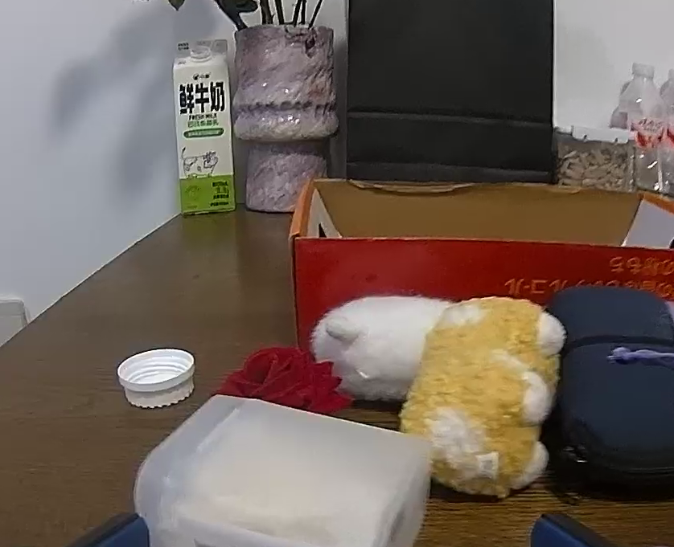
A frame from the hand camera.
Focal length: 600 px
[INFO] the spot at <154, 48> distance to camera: 83cm
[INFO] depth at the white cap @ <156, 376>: 30cm
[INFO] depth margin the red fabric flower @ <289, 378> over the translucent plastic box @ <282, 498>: 8cm
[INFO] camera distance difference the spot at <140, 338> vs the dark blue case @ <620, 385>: 16cm
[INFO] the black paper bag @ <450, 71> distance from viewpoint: 71cm
